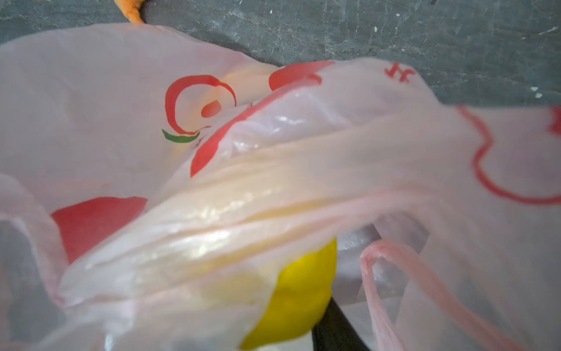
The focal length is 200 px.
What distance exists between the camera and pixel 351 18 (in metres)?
0.220

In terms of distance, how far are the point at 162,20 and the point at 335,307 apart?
0.328 meters

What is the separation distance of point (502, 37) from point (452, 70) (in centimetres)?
5.6

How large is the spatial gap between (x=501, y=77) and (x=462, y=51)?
1.72 inches

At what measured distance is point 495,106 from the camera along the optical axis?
197mm

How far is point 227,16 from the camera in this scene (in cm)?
23.8

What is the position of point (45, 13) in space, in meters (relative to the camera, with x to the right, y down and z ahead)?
(-0.307, -0.210, 0.271)

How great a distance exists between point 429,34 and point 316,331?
28.5cm

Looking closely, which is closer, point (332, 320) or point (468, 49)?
point (332, 320)

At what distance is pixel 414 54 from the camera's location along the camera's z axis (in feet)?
0.690

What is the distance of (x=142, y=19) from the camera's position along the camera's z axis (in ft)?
0.828

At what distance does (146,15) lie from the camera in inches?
9.91

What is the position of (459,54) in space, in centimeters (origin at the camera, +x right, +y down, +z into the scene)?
(20.0, -11.8, 20.5)

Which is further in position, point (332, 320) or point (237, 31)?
point (237, 31)

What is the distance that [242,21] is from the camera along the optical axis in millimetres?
235

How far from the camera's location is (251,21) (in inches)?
9.21
